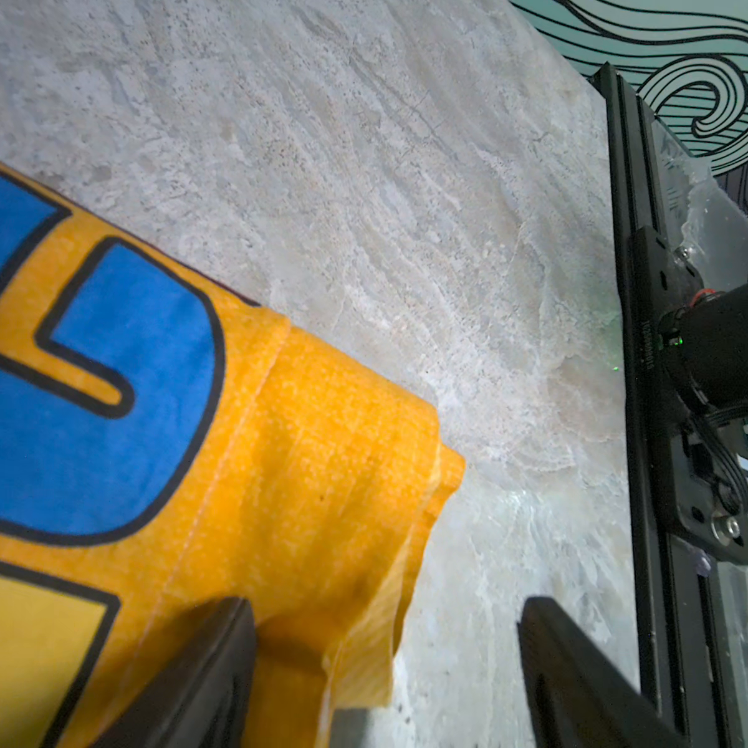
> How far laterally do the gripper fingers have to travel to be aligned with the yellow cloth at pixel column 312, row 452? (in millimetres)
Left 17 mm.
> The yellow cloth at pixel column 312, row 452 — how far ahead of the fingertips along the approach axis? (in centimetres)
1.7 cm.
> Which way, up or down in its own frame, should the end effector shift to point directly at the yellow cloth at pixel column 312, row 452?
Up.
